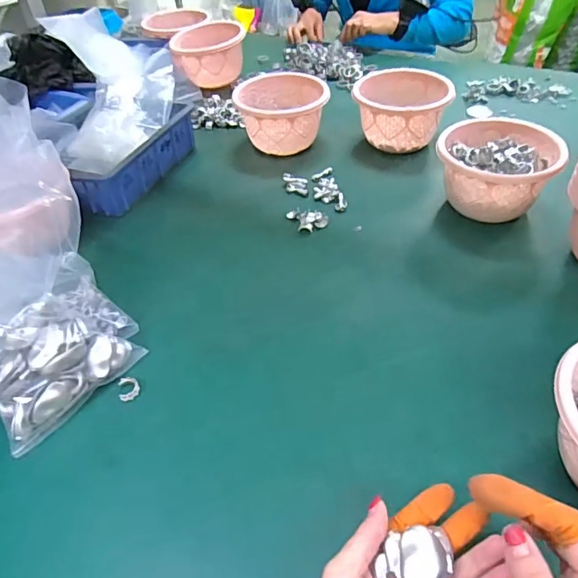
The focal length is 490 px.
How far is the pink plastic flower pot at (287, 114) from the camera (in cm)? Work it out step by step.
Edge pixels: (232, 97), (330, 97)
Real size ~ 16.0 cm
Size in the image = 330 - 232 = 98 px
Depth = focal length * real size / size in the image = 490 * 16.0 / 98 = 80.0 cm
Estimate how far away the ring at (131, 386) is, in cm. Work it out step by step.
Edge pixels: (128, 376), (128, 402)
Real size ~ 2.5 cm
Size in the image = 402 - 376 = 26 px
Depth = focal length * real size / size in the image = 490 * 2.5 / 26 = 47.1 cm
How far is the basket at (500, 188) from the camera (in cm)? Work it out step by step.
Edge pixels: (436, 155), (569, 155)
Real size ~ 17.3 cm
Size in the image = 569 - 436 = 133 px
Depth = focal length * real size / size in the image = 490 * 17.3 / 133 = 63.7 cm
